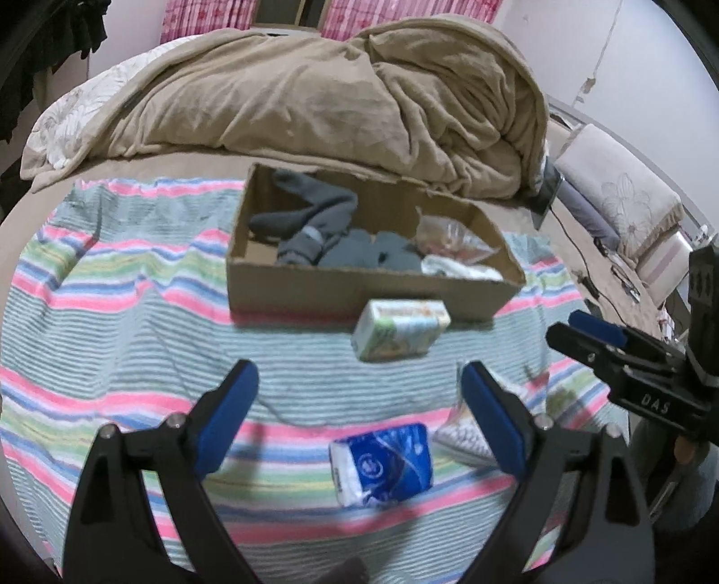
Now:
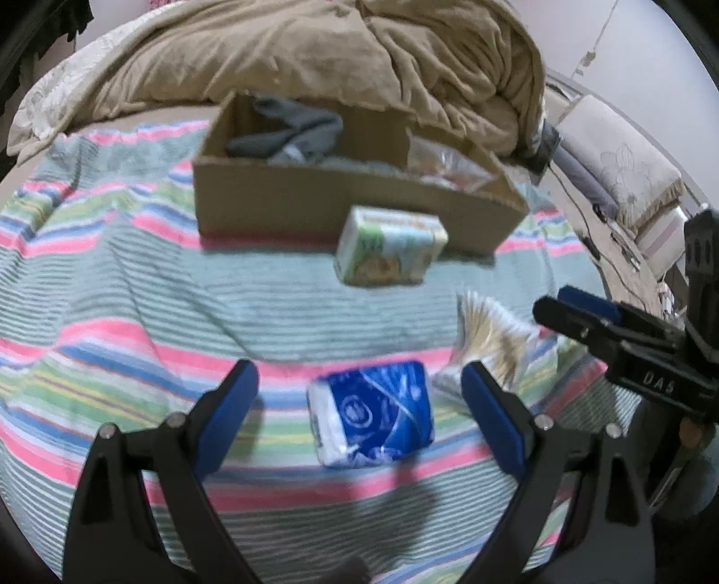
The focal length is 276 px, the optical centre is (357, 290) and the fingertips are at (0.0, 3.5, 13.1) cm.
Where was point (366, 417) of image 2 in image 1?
[378, 469]
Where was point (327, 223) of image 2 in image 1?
[346, 306]
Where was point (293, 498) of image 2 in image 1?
[316, 532]
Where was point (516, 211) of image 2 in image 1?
[514, 286]
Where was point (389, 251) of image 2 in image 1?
[400, 337]
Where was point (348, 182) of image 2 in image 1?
[366, 279]
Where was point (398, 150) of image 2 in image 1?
[408, 220]
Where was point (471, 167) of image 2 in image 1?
[474, 241]
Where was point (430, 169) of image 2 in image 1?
[437, 244]
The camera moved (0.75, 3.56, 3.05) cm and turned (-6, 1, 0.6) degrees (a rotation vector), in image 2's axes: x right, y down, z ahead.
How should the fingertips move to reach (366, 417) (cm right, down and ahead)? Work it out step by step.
Match in image 1: (378, 469)
Lens distortion: too large to triangulate
Estimated depth: about 14.4 cm
Right of the camera: about 0.5 cm
Down from the camera: about 7.2 cm
Offset = (right, down, depth) - fingertips = (0.5, 7.2, 14.4) - (0.0, 3.5, 13.1) = (0.5, 3.7, 1.3) cm
If I closed now, would that point be between the fingertips? no
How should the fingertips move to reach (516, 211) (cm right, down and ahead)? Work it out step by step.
Match in image 1: (514, 286)
Lens distortion: too large to triangulate
Estimated depth: about 18.9 cm
Right of the camera: about 12.8 cm
Down from the camera: about -6.4 cm
Offset = (right, down, depth) - fingertips = (12.8, -6.4, 18.9) - (0.0, 3.5, 13.1) = (12.8, -9.9, 5.8) cm
If I closed now, would that point be between the fingertips? no
